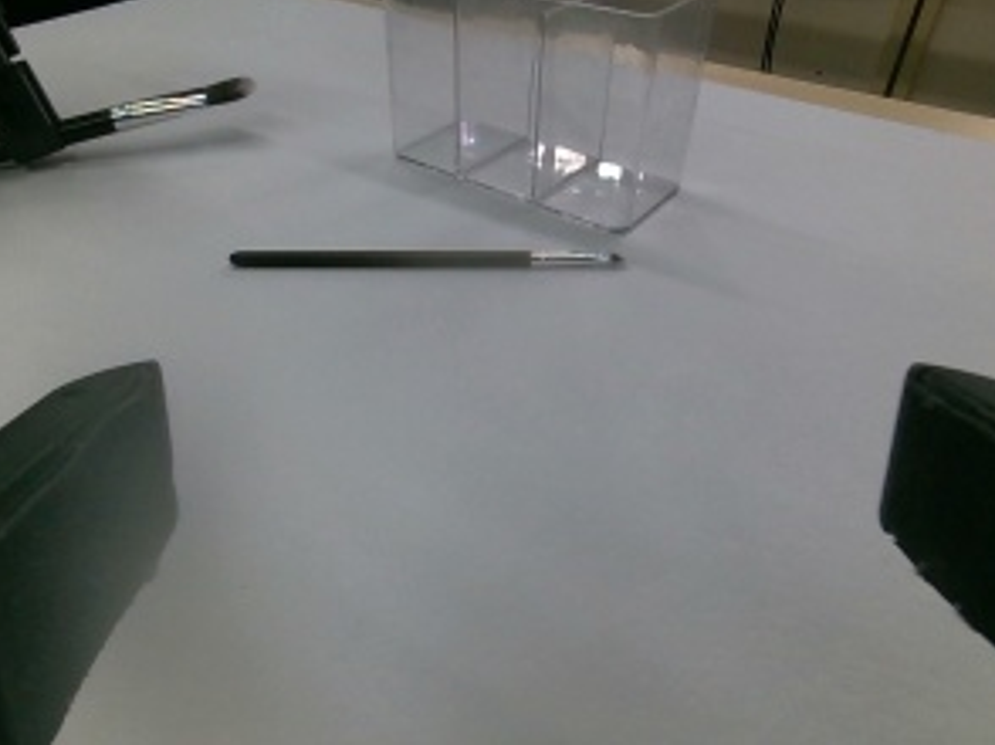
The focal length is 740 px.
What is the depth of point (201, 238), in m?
0.297
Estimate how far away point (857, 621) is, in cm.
16.3
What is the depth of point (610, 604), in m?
0.167
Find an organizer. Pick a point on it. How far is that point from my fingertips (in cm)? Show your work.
Where the fingertips would meet: pixel (516, 379), depth ≈ 11.2 cm
Organizer: pixel (546, 42), depth ≈ 27.0 cm
Ahead = object depth − fingertip depth = 27.0 − 11.2 = 15.8 cm
Right of the fingertips ≈ 2.3 cm
Down from the fingertips ≈ -11.5 cm
Total distance = √(ahead² + right² + down²) = √(15.8² + 2.3² + (-11.5)²) = 19.7 cm
